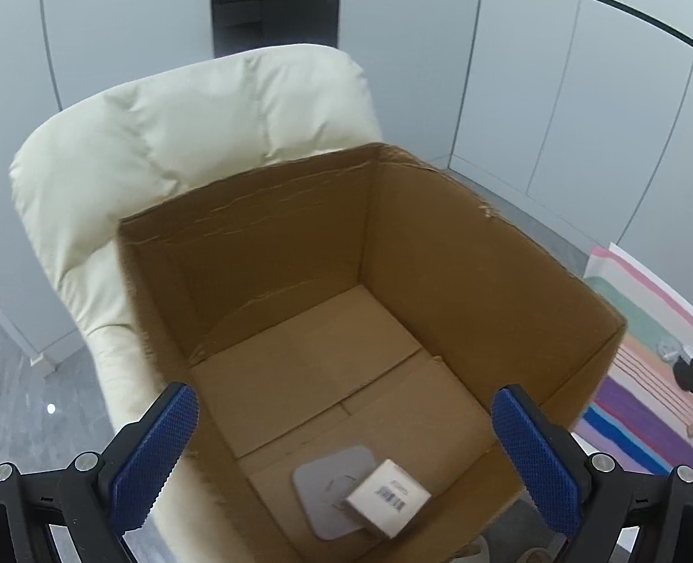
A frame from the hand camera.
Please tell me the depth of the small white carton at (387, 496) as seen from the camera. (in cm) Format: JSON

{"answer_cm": 23.8}

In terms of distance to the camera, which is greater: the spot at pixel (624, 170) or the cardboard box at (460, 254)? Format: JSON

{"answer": "spot at pixel (624, 170)"}

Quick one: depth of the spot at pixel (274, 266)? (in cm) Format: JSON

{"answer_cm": 38.0}

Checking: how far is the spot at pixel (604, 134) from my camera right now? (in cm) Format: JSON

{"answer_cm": 96.3}

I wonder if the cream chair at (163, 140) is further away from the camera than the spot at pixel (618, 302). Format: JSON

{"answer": false}

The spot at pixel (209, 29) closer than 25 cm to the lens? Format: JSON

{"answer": false}

